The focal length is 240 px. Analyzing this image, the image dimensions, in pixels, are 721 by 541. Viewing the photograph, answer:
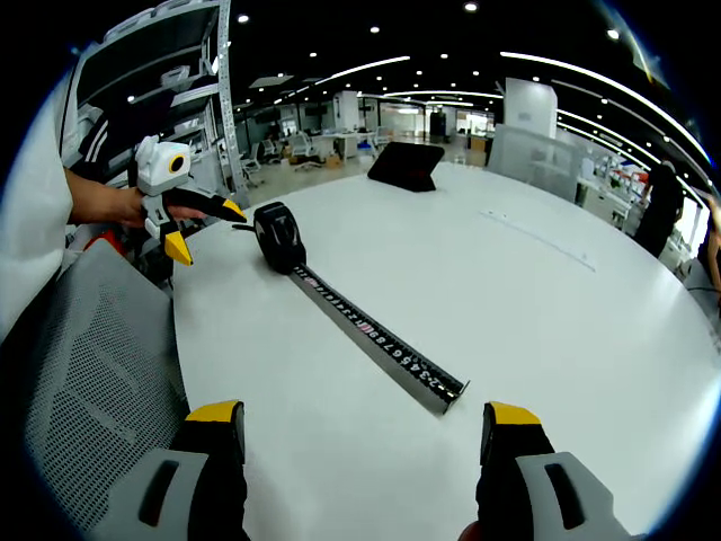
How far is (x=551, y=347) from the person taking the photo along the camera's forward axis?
188 millimetres

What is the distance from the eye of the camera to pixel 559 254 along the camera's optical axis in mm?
329

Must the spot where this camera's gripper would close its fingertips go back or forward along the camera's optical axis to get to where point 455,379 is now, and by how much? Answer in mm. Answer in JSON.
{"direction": "forward", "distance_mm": 36}

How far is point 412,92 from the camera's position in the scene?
4370mm

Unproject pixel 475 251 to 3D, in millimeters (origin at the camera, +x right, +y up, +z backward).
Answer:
(169, 51, -329)

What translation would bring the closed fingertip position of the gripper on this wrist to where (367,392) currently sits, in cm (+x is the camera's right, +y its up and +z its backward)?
(-0.1, -2.2, -4.9)

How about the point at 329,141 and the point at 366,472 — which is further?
the point at 329,141

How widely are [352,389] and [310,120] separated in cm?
621.9

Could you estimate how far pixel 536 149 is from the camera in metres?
0.765

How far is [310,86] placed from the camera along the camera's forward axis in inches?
160.51

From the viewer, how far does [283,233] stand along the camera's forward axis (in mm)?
278

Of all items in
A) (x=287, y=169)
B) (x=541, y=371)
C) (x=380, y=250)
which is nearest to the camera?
(x=541, y=371)

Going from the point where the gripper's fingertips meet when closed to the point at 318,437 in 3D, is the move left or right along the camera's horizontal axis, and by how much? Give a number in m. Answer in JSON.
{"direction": "left", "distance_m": 0.037}

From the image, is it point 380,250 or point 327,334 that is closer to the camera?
point 327,334

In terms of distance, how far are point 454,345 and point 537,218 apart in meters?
0.482

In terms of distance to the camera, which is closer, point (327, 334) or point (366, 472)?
point (366, 472)

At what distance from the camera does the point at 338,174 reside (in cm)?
342.4

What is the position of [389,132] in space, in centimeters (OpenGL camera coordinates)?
(57.3, 343.9, -452.9)

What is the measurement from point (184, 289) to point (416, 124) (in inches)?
241.60

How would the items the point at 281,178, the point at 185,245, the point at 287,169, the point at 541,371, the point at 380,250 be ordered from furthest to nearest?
1. the point at 287,169
2. the point at 281,178
3. the point at 380,250
4. the point at 185,245
5. the point at 541,371

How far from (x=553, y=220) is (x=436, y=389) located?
583 mm

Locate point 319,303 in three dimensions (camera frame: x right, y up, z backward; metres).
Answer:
(-0.047, -0.019, -0.251)

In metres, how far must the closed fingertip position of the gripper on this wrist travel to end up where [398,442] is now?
0.054

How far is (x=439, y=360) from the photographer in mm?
193

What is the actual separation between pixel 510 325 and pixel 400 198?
38.4 cm

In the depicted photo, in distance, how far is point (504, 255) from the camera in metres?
0.322

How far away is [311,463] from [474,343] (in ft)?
0.572
